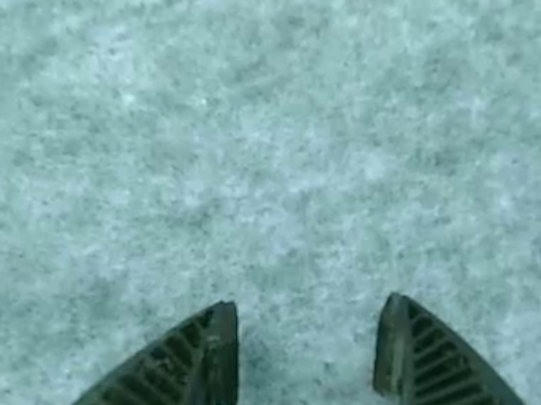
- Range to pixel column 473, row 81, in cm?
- 12.5cm
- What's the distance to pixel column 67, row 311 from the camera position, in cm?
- 13.3cm
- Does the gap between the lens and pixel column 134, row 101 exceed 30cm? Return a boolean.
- false
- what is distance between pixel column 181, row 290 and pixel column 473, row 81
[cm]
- 7.2cm
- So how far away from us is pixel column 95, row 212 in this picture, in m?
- 0.131m
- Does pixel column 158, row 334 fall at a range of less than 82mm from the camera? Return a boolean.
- false
